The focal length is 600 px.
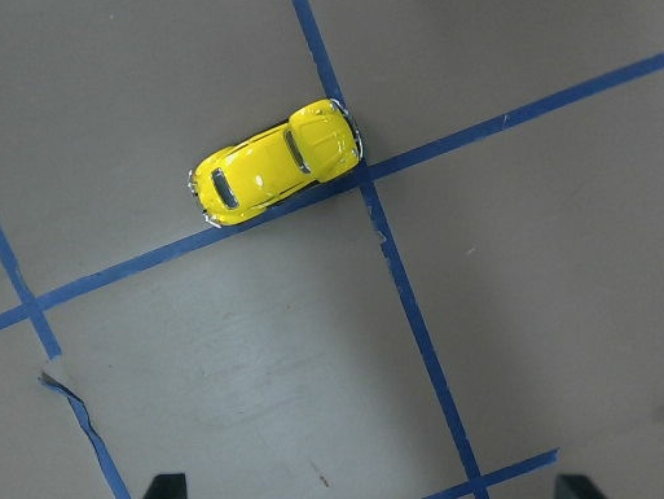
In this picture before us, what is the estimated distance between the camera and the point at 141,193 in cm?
37.3

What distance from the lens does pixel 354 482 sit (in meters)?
0.412

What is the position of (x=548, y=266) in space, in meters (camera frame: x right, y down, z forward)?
(0.143, 0.011, 0.398)

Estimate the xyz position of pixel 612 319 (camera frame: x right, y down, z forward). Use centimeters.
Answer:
(19.0, 4.7, 40.7)

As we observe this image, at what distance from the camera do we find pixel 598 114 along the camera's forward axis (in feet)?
1.263

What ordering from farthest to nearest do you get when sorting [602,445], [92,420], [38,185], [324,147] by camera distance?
[602,445] > [92,420] > [38,185] > [324,147]

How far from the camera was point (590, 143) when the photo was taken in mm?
387

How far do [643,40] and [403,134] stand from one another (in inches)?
6.32

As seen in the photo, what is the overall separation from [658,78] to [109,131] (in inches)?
13.54

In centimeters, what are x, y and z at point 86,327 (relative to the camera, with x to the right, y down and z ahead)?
(-15.9, 5.0, 38.3)

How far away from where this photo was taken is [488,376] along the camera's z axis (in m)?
0.407

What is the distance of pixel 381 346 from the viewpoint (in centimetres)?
39.9

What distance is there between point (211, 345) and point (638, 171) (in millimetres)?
300

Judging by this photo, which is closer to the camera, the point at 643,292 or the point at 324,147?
the point at 324,147

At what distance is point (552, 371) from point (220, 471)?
0.777ft

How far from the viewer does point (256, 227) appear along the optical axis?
15.00 inches

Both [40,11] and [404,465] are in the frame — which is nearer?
[40,11]

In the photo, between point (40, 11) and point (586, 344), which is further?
point (586, 344)

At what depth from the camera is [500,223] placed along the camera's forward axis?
1.284 ft

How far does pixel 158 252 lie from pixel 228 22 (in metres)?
0.146

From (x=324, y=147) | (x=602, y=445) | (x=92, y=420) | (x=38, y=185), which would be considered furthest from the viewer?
(x=602, y=445)

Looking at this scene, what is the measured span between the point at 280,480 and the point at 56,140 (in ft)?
0.869

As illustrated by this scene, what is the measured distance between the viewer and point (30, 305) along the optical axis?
0.378 meters
